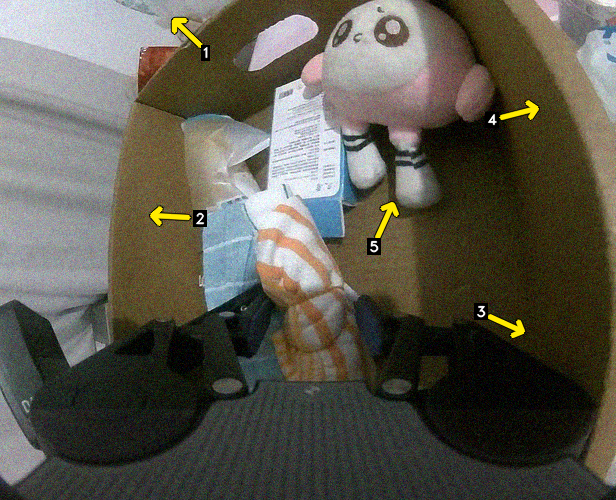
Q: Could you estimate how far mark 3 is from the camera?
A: approximately 115 mm
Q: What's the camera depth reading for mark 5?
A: approximately 166 mm
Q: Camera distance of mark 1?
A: approximately 1100 mm
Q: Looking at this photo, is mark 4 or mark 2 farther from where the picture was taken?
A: mark 2
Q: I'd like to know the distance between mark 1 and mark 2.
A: approximately 1580 mm
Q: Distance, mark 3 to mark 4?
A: approximately 113 mm
